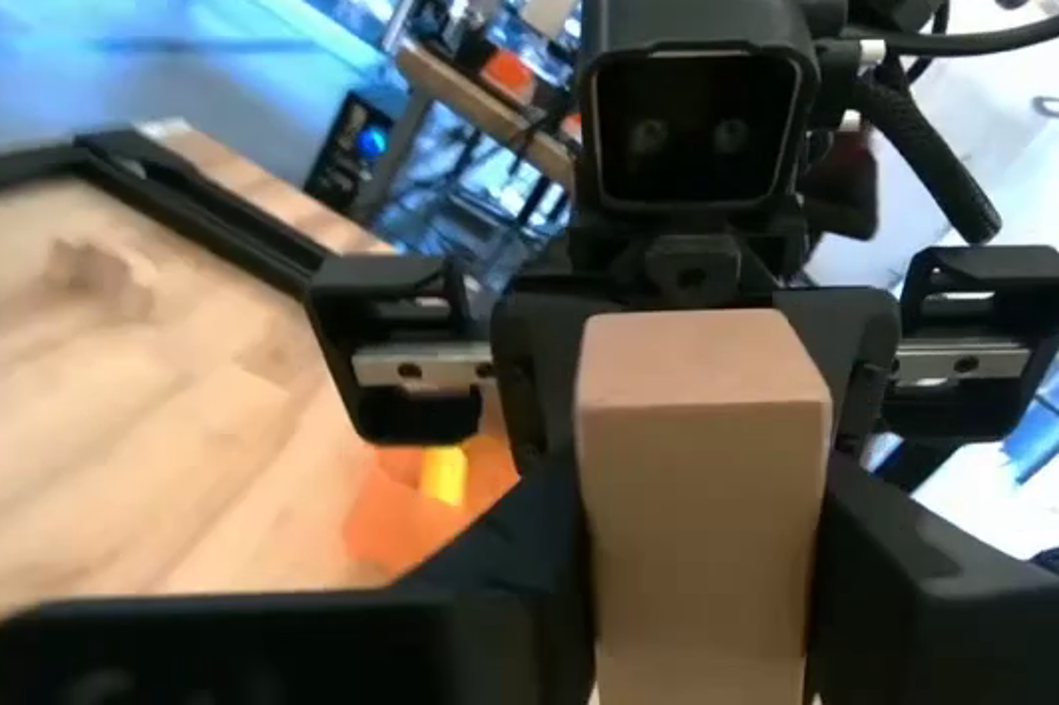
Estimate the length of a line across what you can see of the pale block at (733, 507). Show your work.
Physical span ≈ 2.9 cm
Endpoints: (586, 507), (821, 507)
Span in the image = 821 - 586 = 235 px
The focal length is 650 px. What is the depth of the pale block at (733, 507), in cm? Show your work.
Depth = focal length × physical span / span in the image = 650 × 2.9 / 235 = 8.0 cm
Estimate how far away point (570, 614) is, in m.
0.075
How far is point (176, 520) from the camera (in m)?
0.328
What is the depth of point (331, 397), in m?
0.468
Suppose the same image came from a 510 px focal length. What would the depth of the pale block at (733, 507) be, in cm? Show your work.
Depth = focal length × physical span / span in the image = 510 × 2.9 / 235 = 6.3 cm
